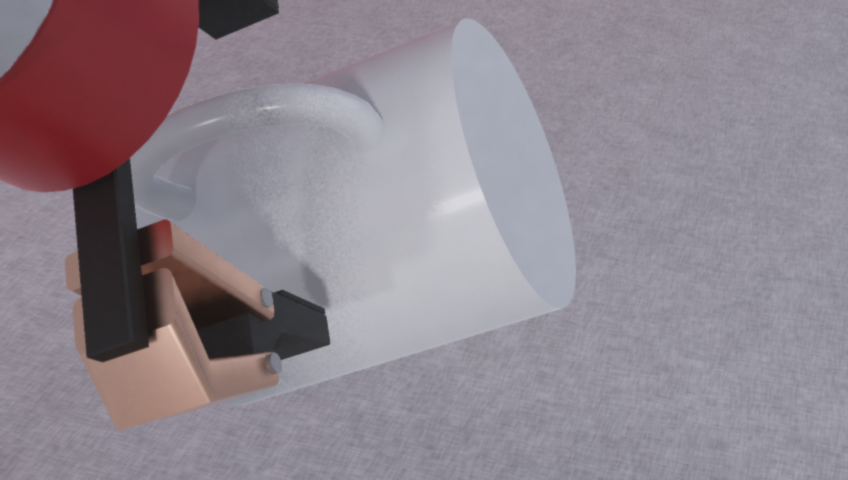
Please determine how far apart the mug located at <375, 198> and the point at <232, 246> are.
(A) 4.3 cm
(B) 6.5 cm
(A) 4.3 cm
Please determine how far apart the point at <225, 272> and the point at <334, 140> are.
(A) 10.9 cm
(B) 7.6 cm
(B) 7.6 cm
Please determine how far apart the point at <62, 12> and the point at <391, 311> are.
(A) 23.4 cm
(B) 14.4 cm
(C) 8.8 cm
(B) 14.4 cm
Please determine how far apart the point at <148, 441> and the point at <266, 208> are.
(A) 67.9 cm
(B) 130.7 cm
(B) 130.7 cm
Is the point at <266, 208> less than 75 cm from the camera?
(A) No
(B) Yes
(B) Yes
